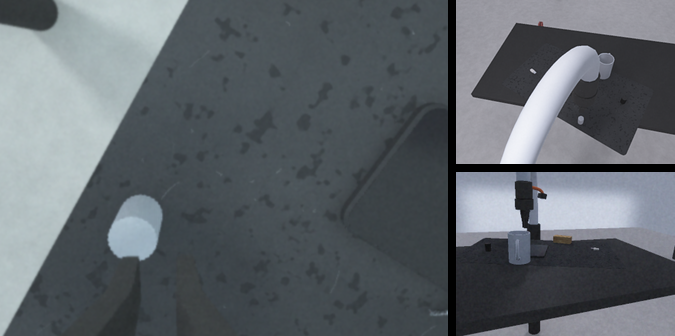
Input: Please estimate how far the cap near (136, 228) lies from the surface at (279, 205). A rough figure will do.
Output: Approximately 76 millimeters.
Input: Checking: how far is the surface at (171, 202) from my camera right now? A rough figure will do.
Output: Approximately 207 millimeters.
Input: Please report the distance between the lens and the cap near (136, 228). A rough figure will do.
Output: Approximately 177 millimeters.
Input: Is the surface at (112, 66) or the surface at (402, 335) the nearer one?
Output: The surface at (402, 335).
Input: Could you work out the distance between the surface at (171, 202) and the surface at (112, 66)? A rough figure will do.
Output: Approximately 843 millimeters.
